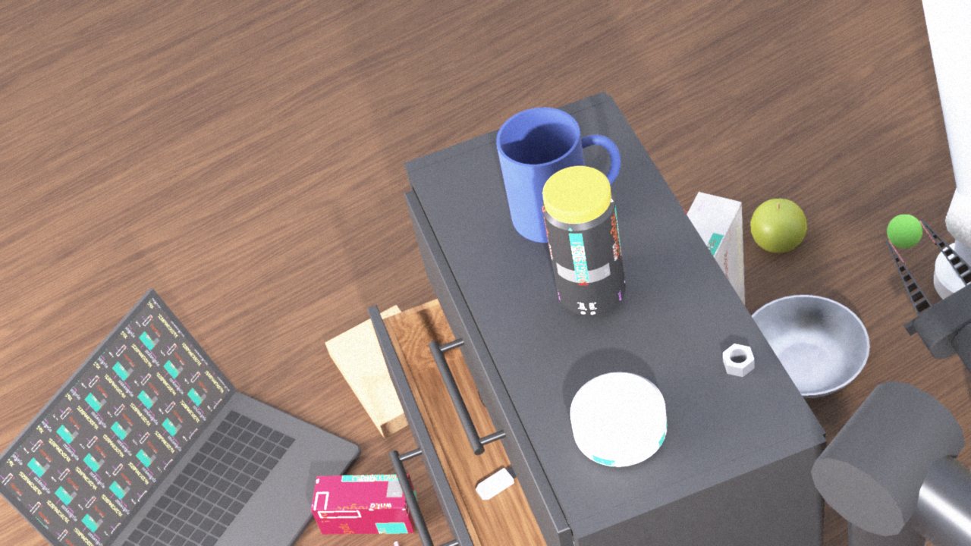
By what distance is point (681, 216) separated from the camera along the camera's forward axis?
4.987 ft

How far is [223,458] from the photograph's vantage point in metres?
2.000

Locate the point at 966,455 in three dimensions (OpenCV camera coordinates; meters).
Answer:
(0.595, 0.226, 1.846)

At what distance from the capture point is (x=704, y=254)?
1.483 metres

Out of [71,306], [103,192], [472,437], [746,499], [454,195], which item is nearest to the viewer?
[746,499]

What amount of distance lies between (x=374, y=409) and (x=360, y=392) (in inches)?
1.46

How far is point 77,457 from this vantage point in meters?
1.899

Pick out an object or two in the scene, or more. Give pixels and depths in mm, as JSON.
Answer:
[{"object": "bowl", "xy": [815, 342], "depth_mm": 1987}, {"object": "laptop", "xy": [164, 450], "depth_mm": 1992}]

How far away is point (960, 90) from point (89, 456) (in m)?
1.164

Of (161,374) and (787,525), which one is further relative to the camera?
(161,374)

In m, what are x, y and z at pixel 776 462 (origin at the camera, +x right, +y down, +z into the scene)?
(0.256, 0.167, 1.317)

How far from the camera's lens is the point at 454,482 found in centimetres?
159.3

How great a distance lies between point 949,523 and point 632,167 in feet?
2.080

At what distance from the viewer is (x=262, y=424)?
2.028m

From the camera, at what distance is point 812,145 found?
2.227 m

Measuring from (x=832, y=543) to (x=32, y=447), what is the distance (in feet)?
3.240

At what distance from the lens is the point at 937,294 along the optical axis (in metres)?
2.013

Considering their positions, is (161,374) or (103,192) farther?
(103,192)
